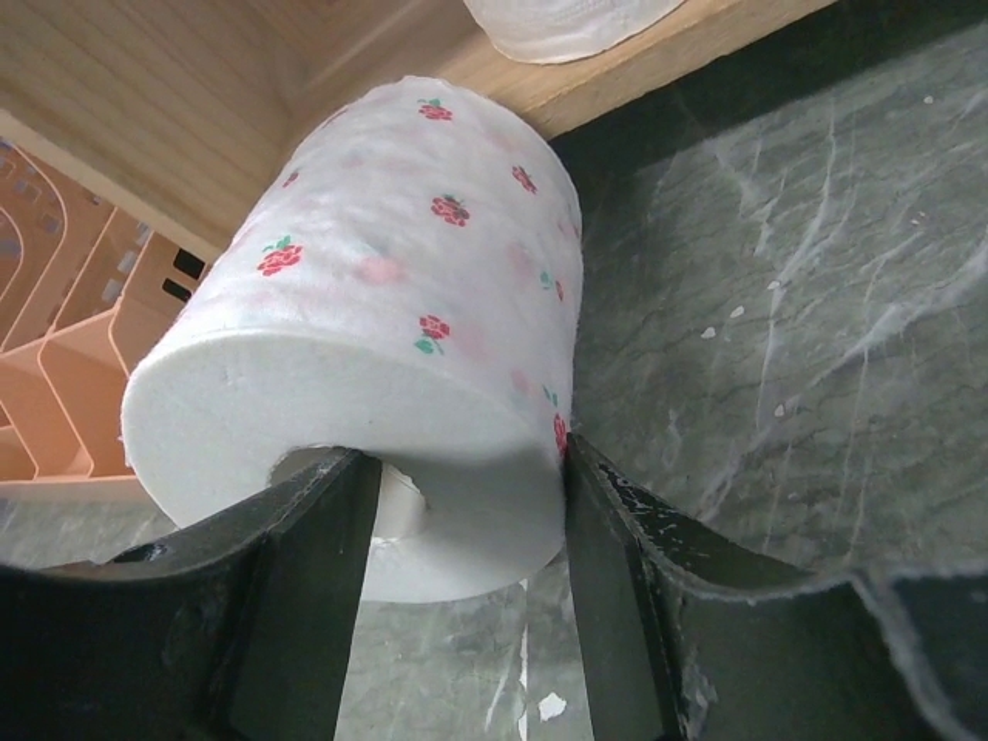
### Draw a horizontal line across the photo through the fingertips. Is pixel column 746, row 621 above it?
Nope

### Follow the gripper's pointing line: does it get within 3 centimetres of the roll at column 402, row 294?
Nope

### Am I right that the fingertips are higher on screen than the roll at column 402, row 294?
Nope

